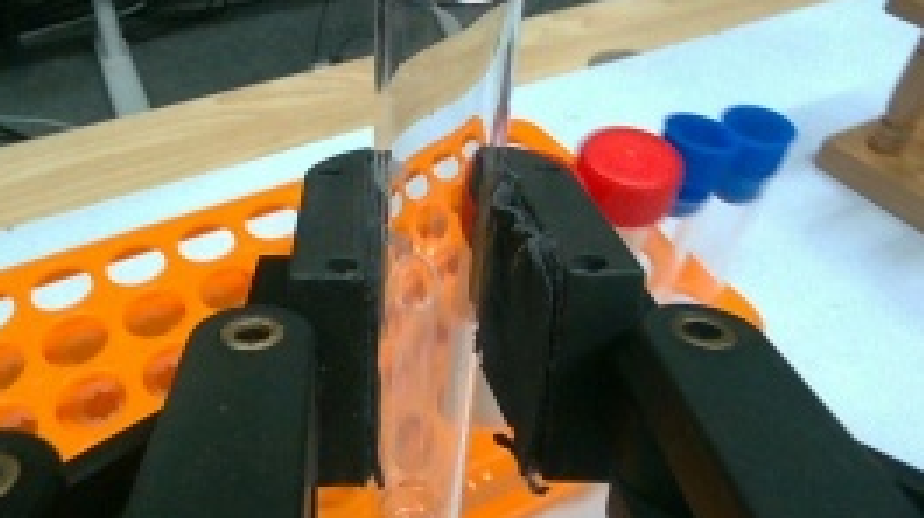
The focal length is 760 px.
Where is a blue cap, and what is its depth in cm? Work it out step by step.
Pixel: (761, 127)
Endpoints: (755, 199), (760, 111)
Size in the image = sqrt((760 - 755)^2 + (199 - 111)^2) = 88 px
True size: about 2.1 cm
Distance = focal length * true size / size in the image = 760 * 2.1 / 88 = 18.1 cm
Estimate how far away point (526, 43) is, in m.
0.485
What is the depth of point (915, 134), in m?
0.338
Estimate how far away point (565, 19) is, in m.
0.509
